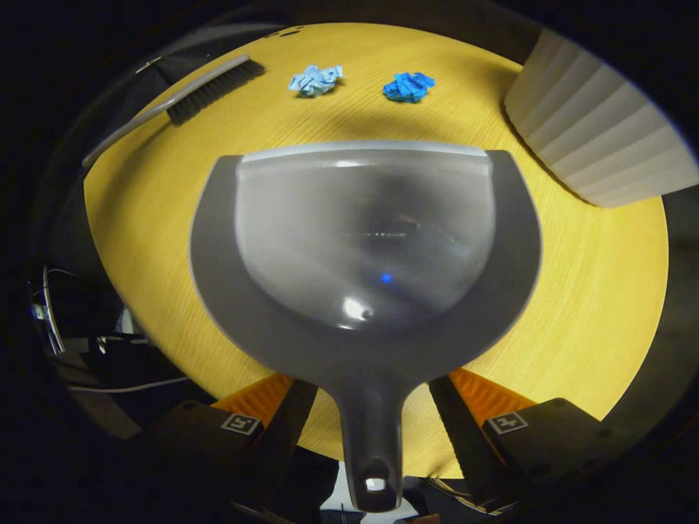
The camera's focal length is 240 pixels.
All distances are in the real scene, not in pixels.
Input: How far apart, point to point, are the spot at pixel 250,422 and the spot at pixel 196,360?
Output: Looks like 12.4 cm.
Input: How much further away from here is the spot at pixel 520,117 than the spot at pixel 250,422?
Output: Around 6.1 cm deeper.
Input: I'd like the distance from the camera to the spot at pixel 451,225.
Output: Close to 14.4 cm.
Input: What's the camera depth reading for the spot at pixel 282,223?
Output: I'd estimate 15.5 cm.
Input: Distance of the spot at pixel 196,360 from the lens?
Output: I'd estimate 14.8 cm.
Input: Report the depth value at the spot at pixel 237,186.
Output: Looks like 15.9 cm.
